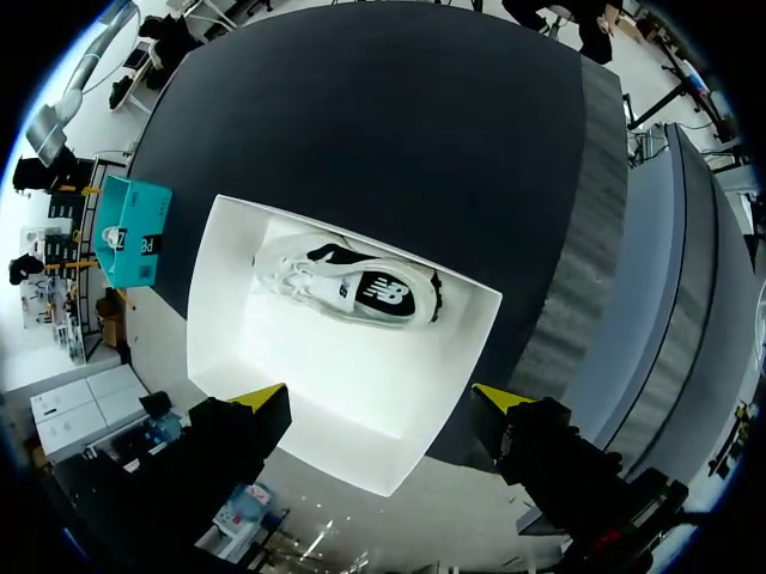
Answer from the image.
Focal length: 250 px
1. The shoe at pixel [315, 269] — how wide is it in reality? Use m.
~0.087 m
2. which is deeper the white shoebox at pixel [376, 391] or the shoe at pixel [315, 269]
The white shoebox
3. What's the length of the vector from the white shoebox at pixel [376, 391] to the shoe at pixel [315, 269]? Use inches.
~8.9 in
